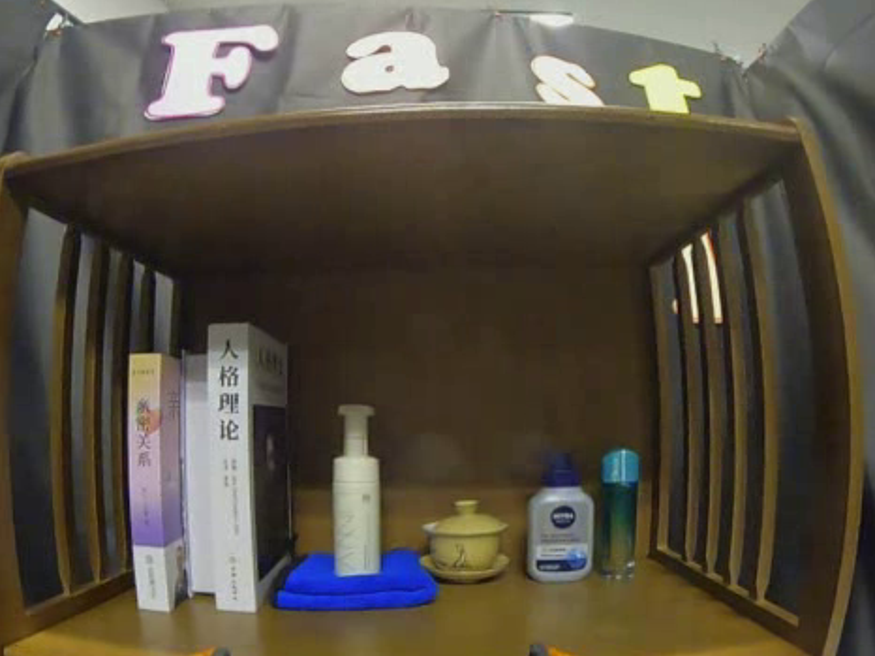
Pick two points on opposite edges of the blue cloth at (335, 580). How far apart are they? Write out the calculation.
Physical span ≈ 12.4 cm
Opposite edges: (283, 583), (431, 577)
Apparent span = sqrt((431 - 283)^2 + (583 - 577)^2) = 148 px
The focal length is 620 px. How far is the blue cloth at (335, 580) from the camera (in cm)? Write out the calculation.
Depth = focal length * physical span / apparent span = 620 * 12.4 / 148 = 51.9 cm
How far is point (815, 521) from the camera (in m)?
0.310
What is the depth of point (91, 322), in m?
0.478
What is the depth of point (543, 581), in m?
0.556
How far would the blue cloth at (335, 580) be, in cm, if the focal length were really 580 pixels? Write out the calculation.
Depth = focal length * physical span / apparent span = 580 * 12.4 / 148 = 48.6 cm
